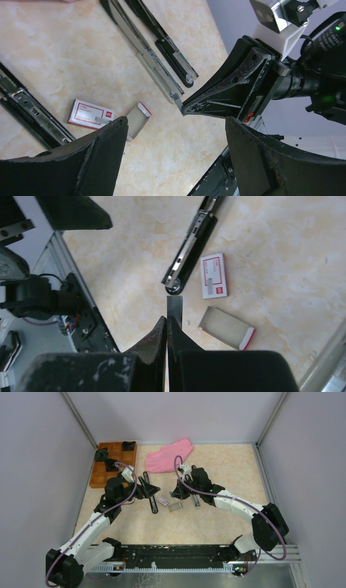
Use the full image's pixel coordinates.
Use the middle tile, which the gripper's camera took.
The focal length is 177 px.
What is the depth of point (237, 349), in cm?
25.3
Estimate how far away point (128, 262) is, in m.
0.40
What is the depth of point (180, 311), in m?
0.14
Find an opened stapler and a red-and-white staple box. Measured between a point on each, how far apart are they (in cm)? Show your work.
Opened stapler: pixel (189, 249), depth ≈ 29.2 cm
Red-and-white staple box: pixel (214, 275), depth ≈ 27.6 cm
Difference across the image ≈ 5.9 cm
Depth difference = 29.2 - 27.6 = 1.6 cm
Total distance = sqrt(difference across the image^2 + depth difference^2) = sqrt(5.9^2 + 1.6^2) = 6.1 cm
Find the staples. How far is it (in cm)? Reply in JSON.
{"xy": [174, 305], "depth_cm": 14.3}
